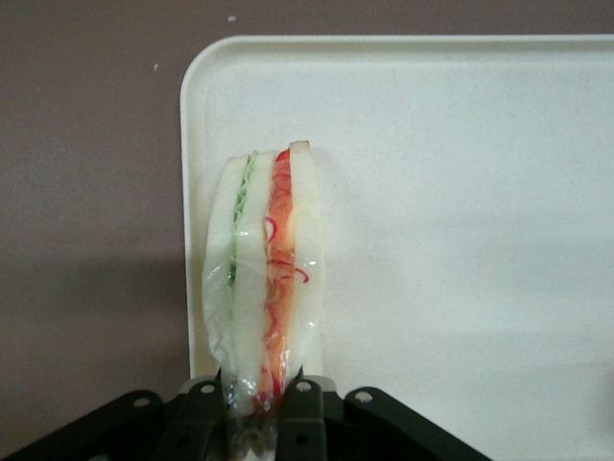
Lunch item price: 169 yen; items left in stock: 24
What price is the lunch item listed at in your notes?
169 yen
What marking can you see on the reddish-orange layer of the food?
Thin red squiggly lines
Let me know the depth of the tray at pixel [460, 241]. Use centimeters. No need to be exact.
22 cm
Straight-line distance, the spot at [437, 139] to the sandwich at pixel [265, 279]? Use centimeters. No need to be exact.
14 cm
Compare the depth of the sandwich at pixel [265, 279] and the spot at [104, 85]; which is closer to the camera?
the sandwich at pixel [265, 279]
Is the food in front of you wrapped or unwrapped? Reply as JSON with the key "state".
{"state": "wrapped"}
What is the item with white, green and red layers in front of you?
It is a sandwich in clear plastic wrap.
